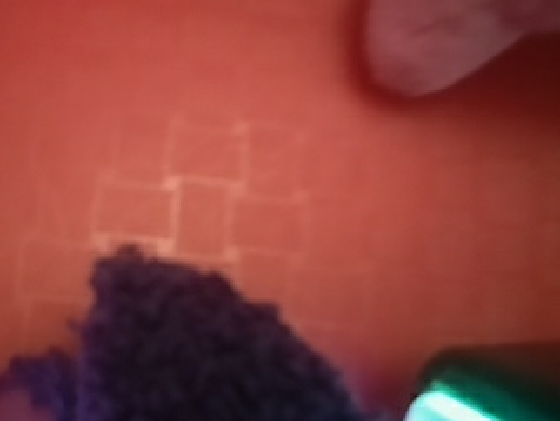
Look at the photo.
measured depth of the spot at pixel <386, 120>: 8 centimeters.
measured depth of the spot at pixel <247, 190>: 8 centimeters.
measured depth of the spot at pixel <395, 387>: 8 centimeters.
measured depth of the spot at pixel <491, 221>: 8 centimeters.
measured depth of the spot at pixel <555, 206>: 9 centimeters.
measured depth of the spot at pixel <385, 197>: 8 centimeters.
